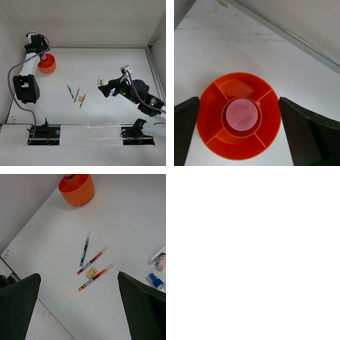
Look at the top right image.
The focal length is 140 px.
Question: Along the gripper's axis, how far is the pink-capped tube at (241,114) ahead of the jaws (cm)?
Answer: 0.9 cm

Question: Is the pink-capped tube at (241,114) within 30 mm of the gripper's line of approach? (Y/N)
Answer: N

